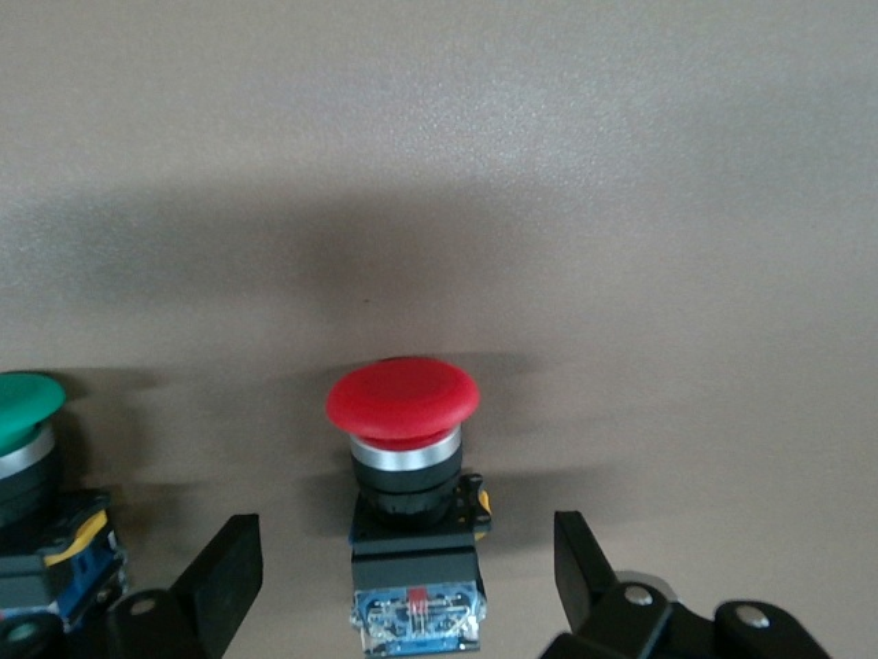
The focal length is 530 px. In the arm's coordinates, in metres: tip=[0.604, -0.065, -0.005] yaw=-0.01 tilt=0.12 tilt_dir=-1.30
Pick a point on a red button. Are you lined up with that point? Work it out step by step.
Red button: at (401, 474)
Spot straight below the gripper: (407, 525)
Gap right in the image ≈ 0.000 m
Gap up in the image ≈ 0.028 m
Image right, in the arm's axes = (cos(yaw), sin(yaw)) = (cos(-0.01), sin(-0.01)) = (1.000, -0.010)
Image up, in the arm's axes = (-sin(yaw), cos(yaw)) = (0.010, 1.000)
Move = gap right * image right + gap up * image up = 0.000 * (1.000, -0.010) + 0.028 * (0.010, 1.000) = (0.000, 0.028) m
Goal = tip + move = (0.604, -0.065) + (0.000, 0.028) = (0.604, -0.037) m
Length of the move = sqrt(0.000^2 + 0.028^2) = 0.028 m
Lined up (within 0.02 m)? 0.028 >= 0.02, so no
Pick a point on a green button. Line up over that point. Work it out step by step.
Green button: at (30, 468)
Spot straight below the gripper: (407, 525)
Gap right in the image ≈ -0.095 m
Gap up in the image ≈ 0.031 m
Image right, in the arm's axes = (cos(yaw), sin(yaw)) = (cos(-0.01), sin(-0.01)) = (1.000, -0.010)
Image up, in the arm's axes = (-sin(yaw), cos(yaw)) = (0.010, 1.000)
Move = gap right * image right + gap up * image up = -0.095 * (1.000, -0.010) + 0.031 * (0.010, 1.000) = (-0.095, 0.032) m
Goal = tip + move = (0.604, -0.065) + (-0.095, 0.032) = (0.509, -0.033) m
Length of the move = sqrt((-0.095)^2 + 0.032^2) = 0.100 m
Lined up already (within 0.02 m)? 0.100 >= 0.02, so no
